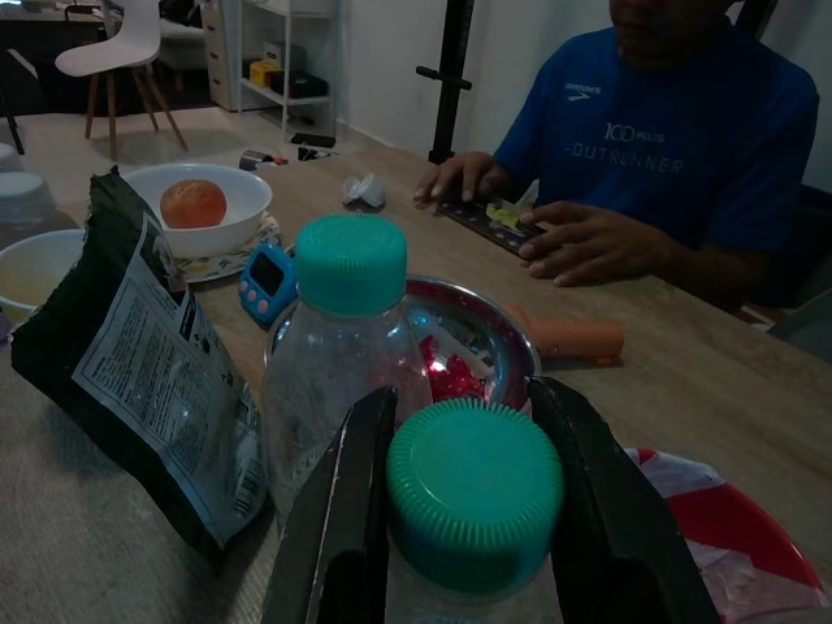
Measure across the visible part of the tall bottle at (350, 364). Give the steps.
Actual span ≈ 4.9 cm
Edges: (263, 378), (420, 353)
Apparent span = √((420 − 263)² + (378 − 353)²) = 159 px
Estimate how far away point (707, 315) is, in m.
0.539
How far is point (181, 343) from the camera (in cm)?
24.1
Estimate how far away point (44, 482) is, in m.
0.290
